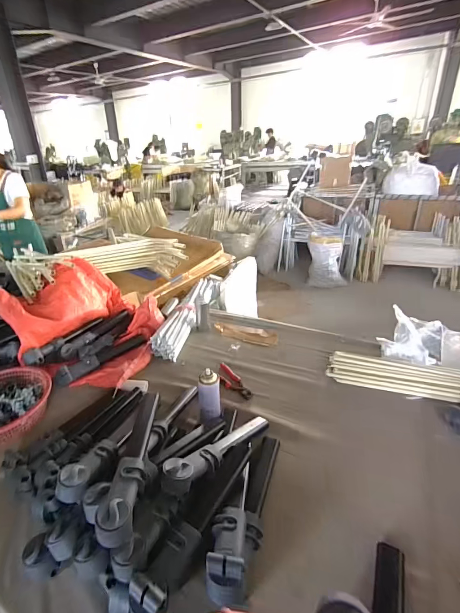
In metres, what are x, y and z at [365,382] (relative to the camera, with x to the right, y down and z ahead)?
(0.451, 0.259, 1.199)

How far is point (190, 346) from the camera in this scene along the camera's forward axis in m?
1.402

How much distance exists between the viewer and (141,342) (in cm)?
143.2

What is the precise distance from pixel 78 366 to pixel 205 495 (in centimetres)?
71.2

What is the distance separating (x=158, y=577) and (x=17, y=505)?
41.3 centimetres

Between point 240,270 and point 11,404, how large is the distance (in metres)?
1.472

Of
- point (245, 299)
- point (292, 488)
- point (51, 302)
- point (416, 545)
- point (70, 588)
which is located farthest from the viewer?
point (245, 299)

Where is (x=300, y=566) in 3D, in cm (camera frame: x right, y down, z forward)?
(13.7, 53.4, 71.8)

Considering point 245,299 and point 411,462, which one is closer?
point 411,462

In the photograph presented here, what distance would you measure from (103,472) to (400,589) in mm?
628

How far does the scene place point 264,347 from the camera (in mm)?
1394

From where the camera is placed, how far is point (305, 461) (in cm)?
93.7

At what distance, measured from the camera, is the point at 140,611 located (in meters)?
0.558

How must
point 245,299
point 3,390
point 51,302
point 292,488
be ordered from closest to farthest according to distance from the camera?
1. point 292,488
2. point 3,390
3. point 51,302
4. point 245,299

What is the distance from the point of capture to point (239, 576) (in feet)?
1.923

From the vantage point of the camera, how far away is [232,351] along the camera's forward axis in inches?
53.95

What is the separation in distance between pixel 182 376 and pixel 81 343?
1.551 feet

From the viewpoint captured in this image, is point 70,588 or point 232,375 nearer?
point 70,588

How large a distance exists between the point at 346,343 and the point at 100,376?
976 millimetres

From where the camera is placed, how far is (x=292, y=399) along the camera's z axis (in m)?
1.145

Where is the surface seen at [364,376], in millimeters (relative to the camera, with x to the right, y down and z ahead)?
(454, 241, 1210)

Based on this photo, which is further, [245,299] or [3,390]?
[245,299]

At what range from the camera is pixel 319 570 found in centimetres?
71.3
